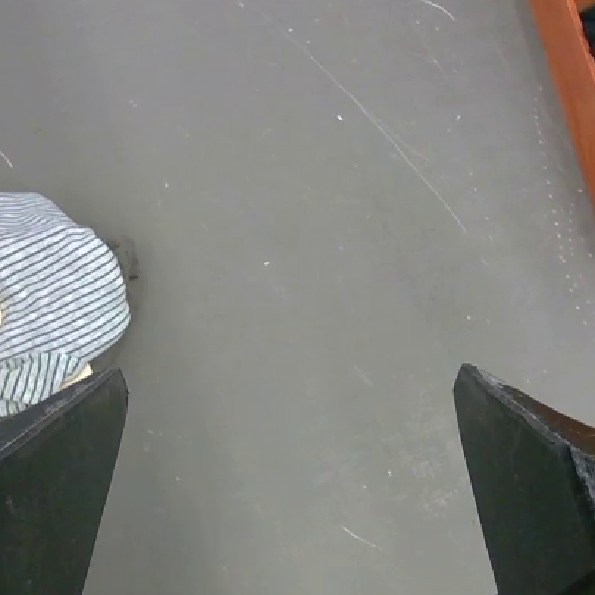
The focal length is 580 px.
Suppose you trimmed away the right half of the picture. Would most of the grey striped cloth at pixel (x=41, y=298) remain? -> yes
To tow the grey striped cloth at pixel (x=41, y=298) toward the nearer side edge of the picture, do you pull it left? -> yes
